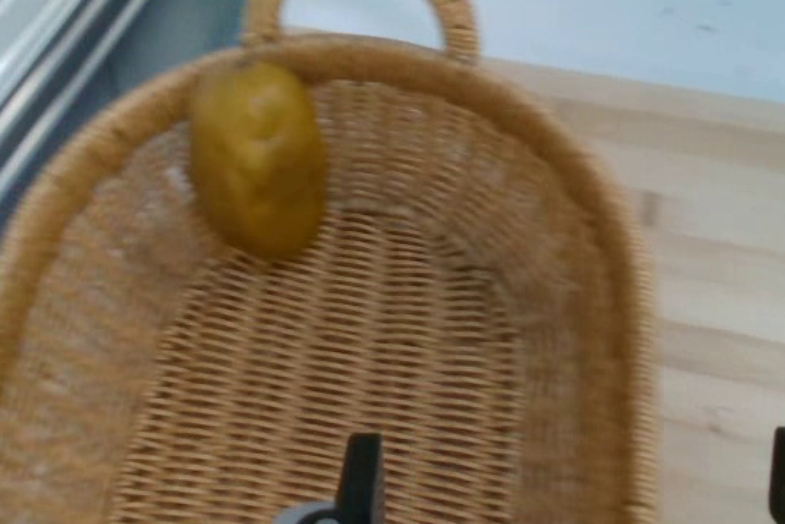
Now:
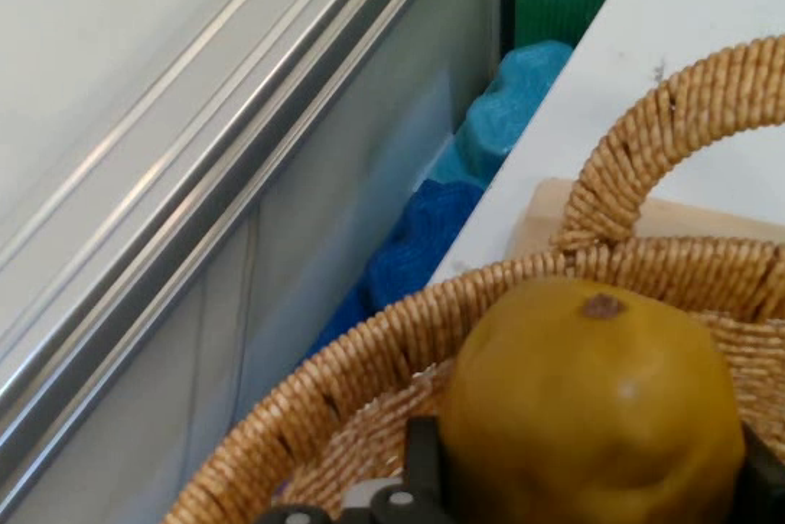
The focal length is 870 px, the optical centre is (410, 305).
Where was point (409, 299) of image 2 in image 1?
[162, 77]
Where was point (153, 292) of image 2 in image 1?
[30, 129]
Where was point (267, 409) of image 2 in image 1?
[84, 134]
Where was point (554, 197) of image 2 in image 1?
hidden
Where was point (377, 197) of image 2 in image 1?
hidden
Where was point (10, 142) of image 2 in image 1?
out of view
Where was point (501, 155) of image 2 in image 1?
hidden
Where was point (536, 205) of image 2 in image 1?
hidden
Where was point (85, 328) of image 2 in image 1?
out of view
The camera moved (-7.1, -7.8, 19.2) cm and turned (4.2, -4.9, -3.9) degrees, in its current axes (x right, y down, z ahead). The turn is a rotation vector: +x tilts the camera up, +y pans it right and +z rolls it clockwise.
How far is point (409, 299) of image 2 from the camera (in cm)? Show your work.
Same point in image 1: (162, 77)
Lens distortion: small
Corrected for the turn = (162, 77) rotated by (-4.2, 4.9, 3.9) degrees = (257, 135)
Shift in y = 135 − 299 = -164 px
Pixels from centre = 135 − 305 = -170 px
Depth = (focal length × move down − pixels from centre × move ahead) / shift = (870 × (-7.8) − (-170) × 19.2) / (-164) = (-6786 − (-3264)) / (-164) = -3522 / (-164) = 21.5 cm
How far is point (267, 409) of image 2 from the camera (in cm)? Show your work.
Same point in image 1: (84, 134)
Lens distortion: small
Corrected for the turn = (84, 134) rotated by (-4.2, 4.9, 3.9) degrees = (179, 185)
Shift in y = 185 − 409 = -224 px
Pixels from centre = 185 − 305 = -120 px
Depth = (focal length × move down − pixels from centre × move ahead) / shift = (870 × (-7.8) − (-120) × 19.2) / (-224) = (-6786 − (-2304)) / (-224) = -4482 / (-224) = 20.0 cm
